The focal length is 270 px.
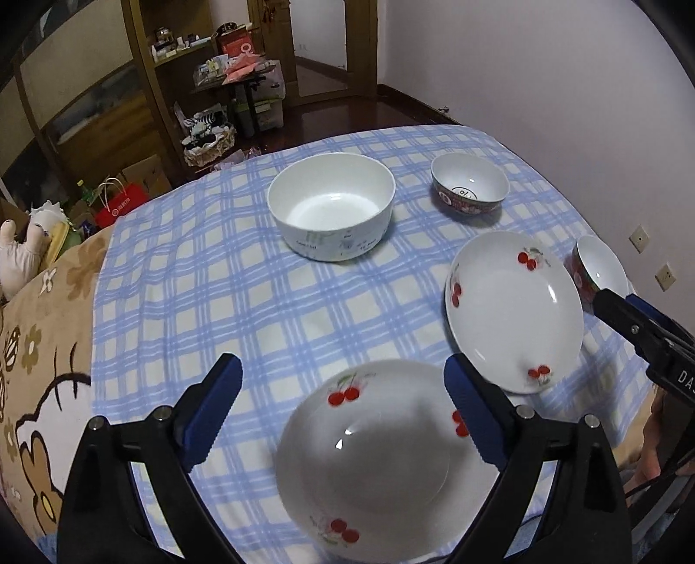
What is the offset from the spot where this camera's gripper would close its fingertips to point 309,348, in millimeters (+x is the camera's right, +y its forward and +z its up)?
(-34, 126, -30)

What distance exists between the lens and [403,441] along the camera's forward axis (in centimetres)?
20.1

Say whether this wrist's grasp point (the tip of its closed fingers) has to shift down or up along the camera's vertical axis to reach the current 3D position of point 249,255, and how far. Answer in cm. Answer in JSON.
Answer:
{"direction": "up", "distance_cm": 6.8}

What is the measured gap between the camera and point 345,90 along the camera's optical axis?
1720mm

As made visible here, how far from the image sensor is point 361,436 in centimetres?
20.7

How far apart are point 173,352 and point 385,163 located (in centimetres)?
41.2

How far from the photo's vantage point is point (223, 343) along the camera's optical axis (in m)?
0.260

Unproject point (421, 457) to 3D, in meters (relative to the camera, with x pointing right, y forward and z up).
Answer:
(0.068, 0.192, -0.153)

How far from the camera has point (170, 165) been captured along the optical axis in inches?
42.43

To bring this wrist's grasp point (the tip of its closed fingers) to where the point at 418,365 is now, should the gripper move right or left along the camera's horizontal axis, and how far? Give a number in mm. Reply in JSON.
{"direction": "right", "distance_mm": 65}

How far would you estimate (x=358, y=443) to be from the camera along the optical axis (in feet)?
0.667

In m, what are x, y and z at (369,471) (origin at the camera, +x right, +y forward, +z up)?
(0.022, 0.188, -0.163)

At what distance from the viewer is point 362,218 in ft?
1.112

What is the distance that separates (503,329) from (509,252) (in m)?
0.099

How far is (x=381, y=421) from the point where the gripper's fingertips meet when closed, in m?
0.124

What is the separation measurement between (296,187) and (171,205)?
25.6 centimetres

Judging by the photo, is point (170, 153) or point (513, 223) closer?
point (513, 223)

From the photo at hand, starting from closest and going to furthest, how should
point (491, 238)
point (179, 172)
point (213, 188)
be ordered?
point (491, 238) → point (213, 188) → point (179, 172)

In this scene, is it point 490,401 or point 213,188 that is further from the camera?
point 213,188

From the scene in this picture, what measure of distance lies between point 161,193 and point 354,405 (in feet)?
4.088

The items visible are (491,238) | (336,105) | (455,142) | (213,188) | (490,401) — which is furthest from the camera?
(336,105)

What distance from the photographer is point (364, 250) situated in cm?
29.7

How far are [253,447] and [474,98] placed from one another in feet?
5.468

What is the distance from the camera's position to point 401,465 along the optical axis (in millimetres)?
189

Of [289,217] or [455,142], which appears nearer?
[289,217]

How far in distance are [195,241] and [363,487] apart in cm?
36.7

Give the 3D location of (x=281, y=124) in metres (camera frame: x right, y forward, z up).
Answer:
(-0.389, 1.422, 0.982)
